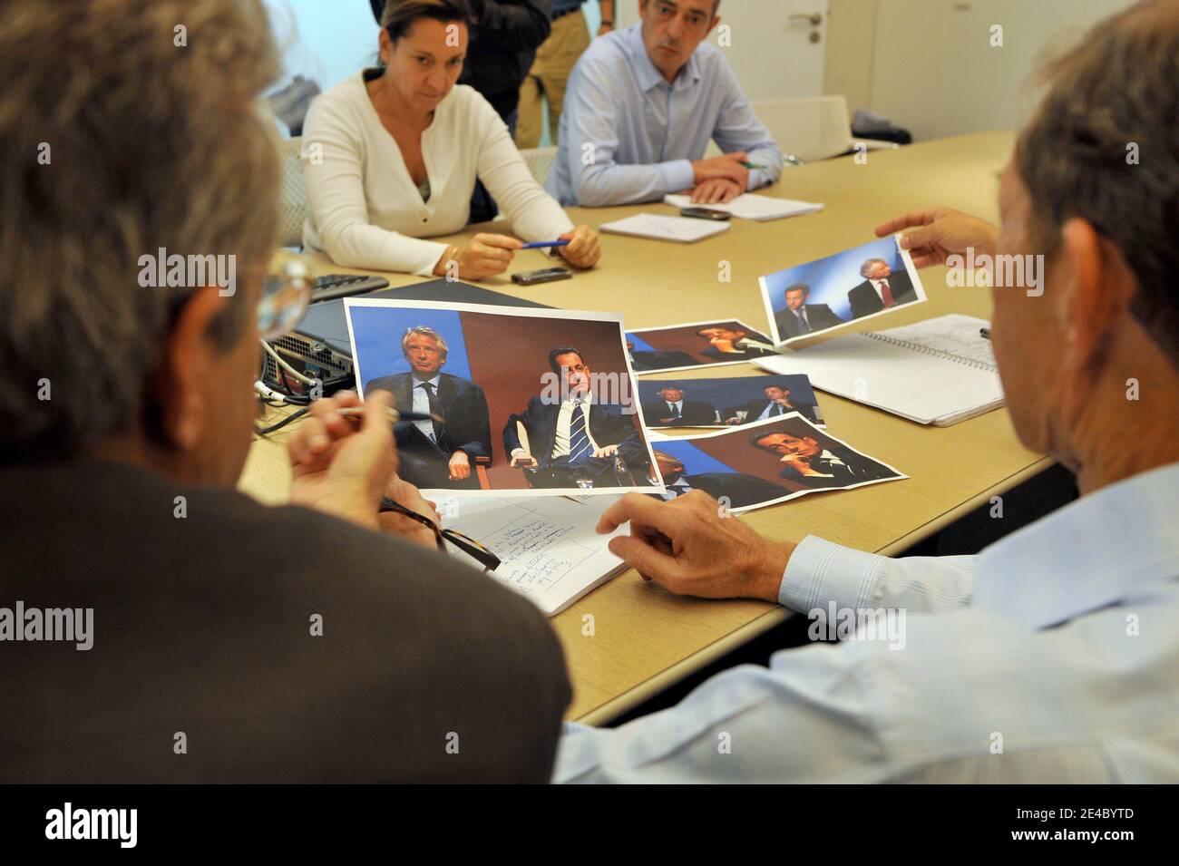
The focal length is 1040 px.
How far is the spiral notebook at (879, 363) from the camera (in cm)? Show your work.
Edges: (758, 366), (988, 323)
Actual size ≈ 37.0 cm
Size in the image = sqrt((988 - 758)^2 + (366 - 323)^2) = 234 px
Distance from the camera = focal length * actual size / size in the image = 1040 * 37.0 / 234 = 164.4 cm
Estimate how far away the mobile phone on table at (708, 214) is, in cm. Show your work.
Edges: (680, 211), (731, 217)
Actual size ≈ 13.2 cm
Size in the image = sqrt((731 - 680)^2 + (217 - 211)^2) = 51 px
Distance from the camera = focal length * actual size / size in the image = 1040 * 13.2 / 51 = 269.2 cm
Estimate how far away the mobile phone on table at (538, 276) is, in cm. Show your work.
Edges: (511, 281), (572, 271)
Actual size ≈ 12.6 cm
Size in the image = sqrt((572 - 511)^2 + (281 - 271)^2) = 62 px
Distance from the camera = focal length * actual size / size in the image = 1040 * 12.6 / 62 = 211.4 cm
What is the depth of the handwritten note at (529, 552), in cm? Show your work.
Edges: (433, 497), (617, 498)
Actual size ≈ 19.6 cm
Size in the image = sqrt((617 - 433)^2 + (498 - 497)^2) = 184 px
Distance from the camera = focal length * actual size / size in the image = 1040 * 19.6 / 184 = 110.8 cm
